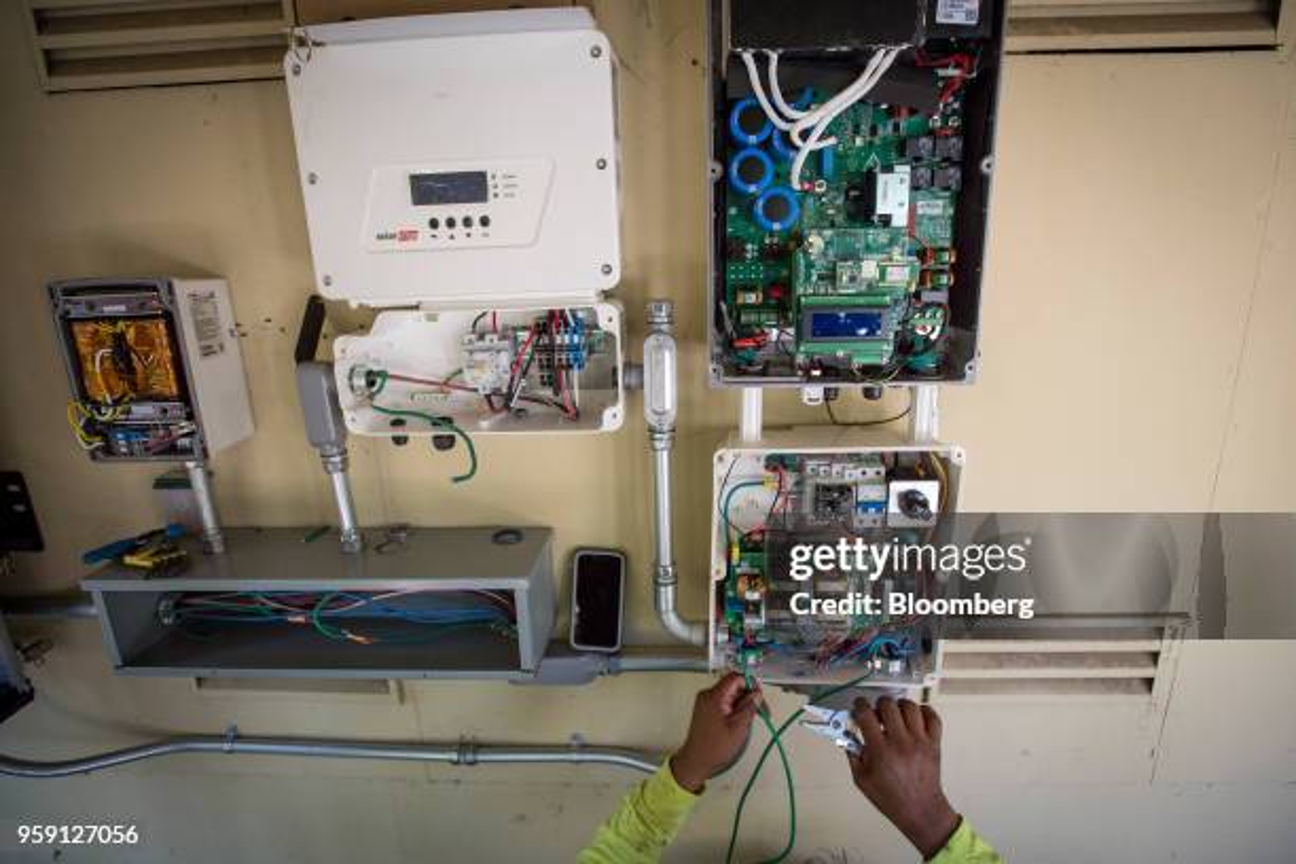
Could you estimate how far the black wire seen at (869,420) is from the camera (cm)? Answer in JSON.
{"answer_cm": 97.5}
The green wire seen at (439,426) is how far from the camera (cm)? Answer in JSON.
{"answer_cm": 91.2}
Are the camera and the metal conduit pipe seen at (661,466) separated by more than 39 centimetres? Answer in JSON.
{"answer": true}
